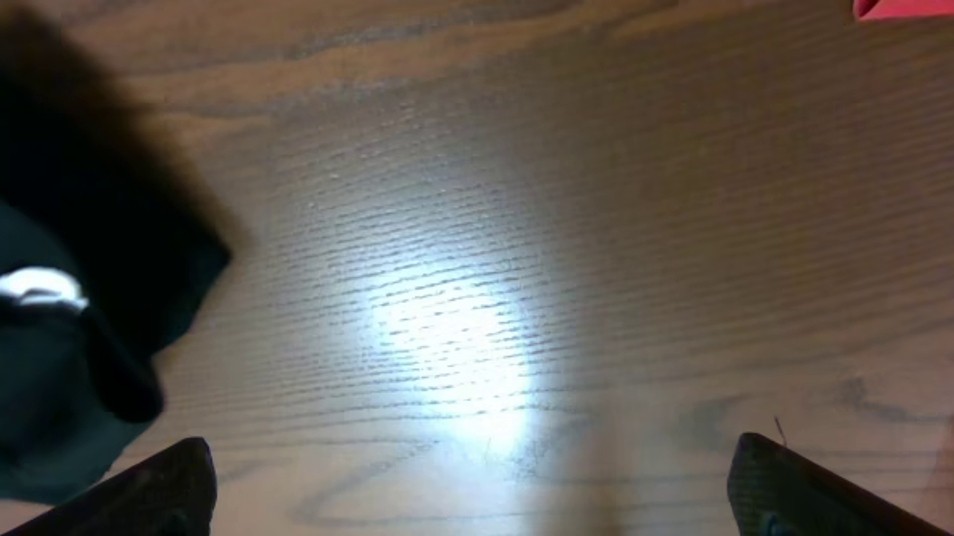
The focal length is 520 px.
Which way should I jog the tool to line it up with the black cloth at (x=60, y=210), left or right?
Easy: left.
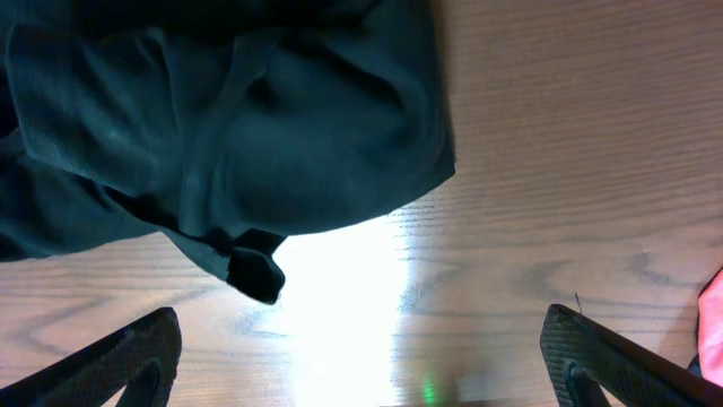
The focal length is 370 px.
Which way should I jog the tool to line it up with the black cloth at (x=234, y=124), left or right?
Easy: left.
